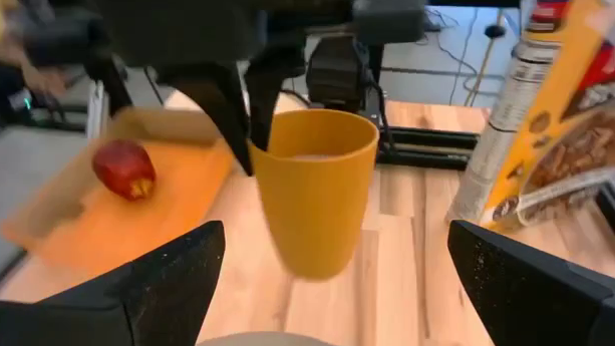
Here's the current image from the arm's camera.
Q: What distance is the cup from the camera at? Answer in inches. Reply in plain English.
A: The cup lies at roughly 7.0 inches from the camera.
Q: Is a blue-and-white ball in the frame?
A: No.
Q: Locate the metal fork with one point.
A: I can't spot any metal fork.
